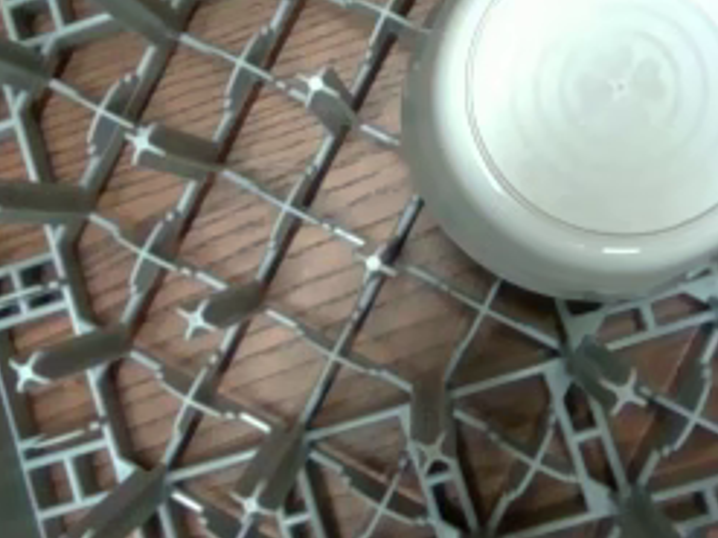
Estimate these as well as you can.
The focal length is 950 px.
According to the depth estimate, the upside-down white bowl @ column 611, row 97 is 25 centimetres from the camera.
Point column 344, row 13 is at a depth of 35 centimetres.
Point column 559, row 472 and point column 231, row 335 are 13 centimetres apart.
